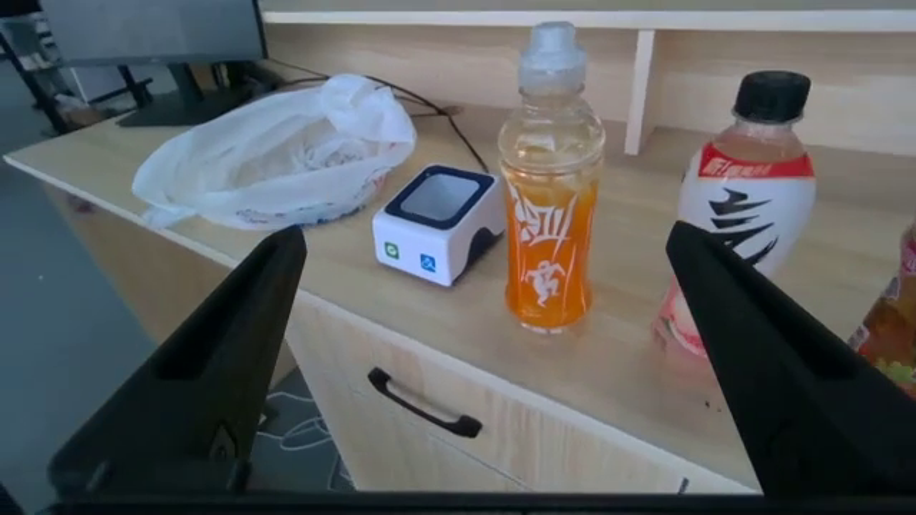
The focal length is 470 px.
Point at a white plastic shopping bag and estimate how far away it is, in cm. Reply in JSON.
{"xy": [279, 155], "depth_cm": 70.9}
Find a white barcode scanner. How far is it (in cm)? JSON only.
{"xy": [435, 226], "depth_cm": 42.1}
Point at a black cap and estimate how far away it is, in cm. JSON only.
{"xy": [773, 97], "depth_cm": 20.3}
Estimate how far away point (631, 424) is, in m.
0.315
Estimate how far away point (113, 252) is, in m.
1.059
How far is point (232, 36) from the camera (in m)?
0.845
